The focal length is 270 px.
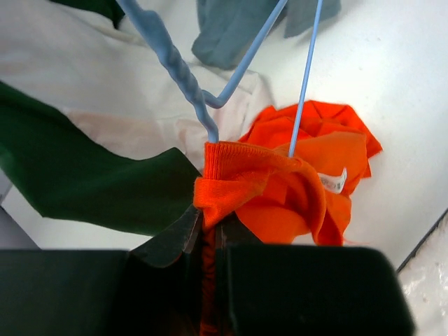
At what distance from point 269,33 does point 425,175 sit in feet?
1.121

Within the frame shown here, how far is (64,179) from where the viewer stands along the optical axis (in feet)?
0.876

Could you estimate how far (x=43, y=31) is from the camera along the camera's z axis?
403 millimetres

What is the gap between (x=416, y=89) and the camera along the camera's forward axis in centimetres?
41.0

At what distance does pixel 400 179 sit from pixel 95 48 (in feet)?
1.797

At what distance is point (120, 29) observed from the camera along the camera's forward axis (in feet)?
1.877

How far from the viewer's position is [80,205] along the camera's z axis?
0.265 metres

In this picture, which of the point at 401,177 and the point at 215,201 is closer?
the point at 215,201

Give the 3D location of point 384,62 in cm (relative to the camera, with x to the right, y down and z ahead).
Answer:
(25.7, -17.2, 42.6)

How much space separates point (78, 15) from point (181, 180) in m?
0.362

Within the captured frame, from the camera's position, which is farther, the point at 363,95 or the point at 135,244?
the point at 135,244

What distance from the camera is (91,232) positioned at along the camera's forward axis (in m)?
0.568

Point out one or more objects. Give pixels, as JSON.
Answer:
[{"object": "pale-blue hanger", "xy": [178, 70]}]

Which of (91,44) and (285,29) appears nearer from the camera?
(285,29)

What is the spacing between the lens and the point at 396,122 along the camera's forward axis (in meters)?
0.414

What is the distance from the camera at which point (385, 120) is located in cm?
41.9

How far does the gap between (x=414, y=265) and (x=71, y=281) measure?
0.483 meters

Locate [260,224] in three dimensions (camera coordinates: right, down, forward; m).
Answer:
(0.023, 0.030, 0.157)
